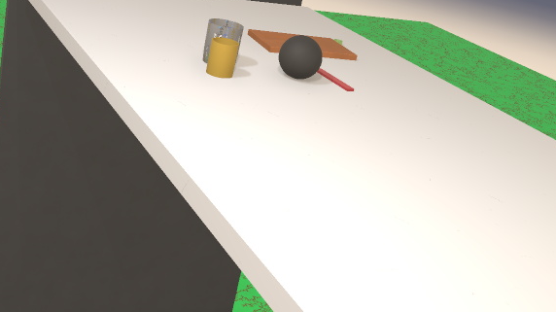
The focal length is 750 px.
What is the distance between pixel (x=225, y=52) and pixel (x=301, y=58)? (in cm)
12.1
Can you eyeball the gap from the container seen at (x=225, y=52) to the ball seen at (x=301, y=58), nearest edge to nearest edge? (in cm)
7.7
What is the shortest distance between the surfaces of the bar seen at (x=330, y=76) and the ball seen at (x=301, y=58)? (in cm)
3.4
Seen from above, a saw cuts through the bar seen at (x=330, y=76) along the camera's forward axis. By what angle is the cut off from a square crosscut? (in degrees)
60
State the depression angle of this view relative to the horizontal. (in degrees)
22
